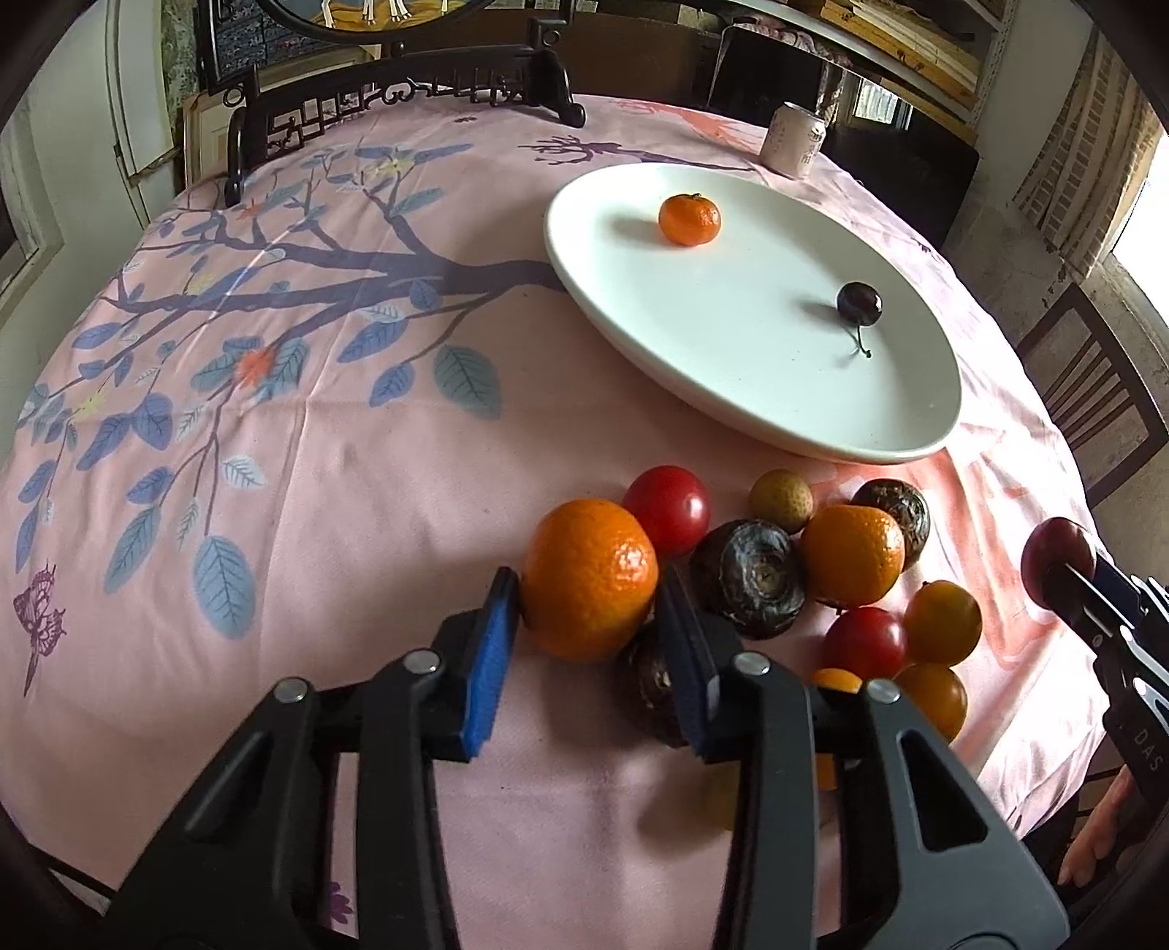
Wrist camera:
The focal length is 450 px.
Question: Which of the white plate or the tangerine seen at column 590, row 565 is the shorter distance from the camera?
Answer: tangerine

Question: width of the tangerine seen at column 590, row 565, in cm? Just the number.
Answer: 3.3

Question: How distant is the white plate seen at column 732, row 321 from the tangerine seen at column 590, row 565, in cm? Just the number.
Answer: 16.7

